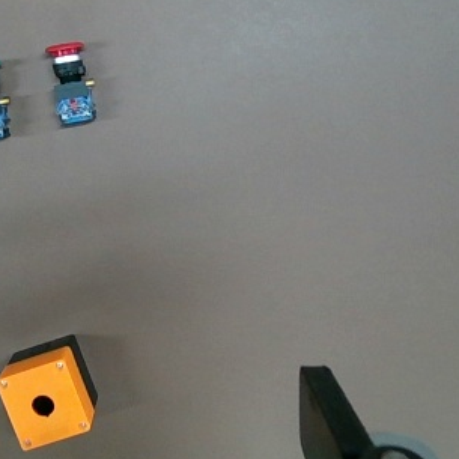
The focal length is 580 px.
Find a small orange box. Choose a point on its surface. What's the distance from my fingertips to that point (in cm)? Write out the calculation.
Where the fingertips would meet: pixel (129, 378), depth ≈ 16.4 cm
Small orange box: pixel (45, 386), depth ≈ 56.1 cm
Ahead = object depth − fingertip depth = 56.1 − 16.4 = 39.7 cm
Right of the fingertips ≈ -10.7 cm
Down from the fingertips ≈ 15.2 cm
Straight-line distance = √(ahead² + right² + down²) = √(39.7² + (-10.7)² + 15.2²) = 43.8 cm
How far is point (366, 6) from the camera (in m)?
0.577
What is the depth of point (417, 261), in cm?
60.8
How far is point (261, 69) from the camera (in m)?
0.586
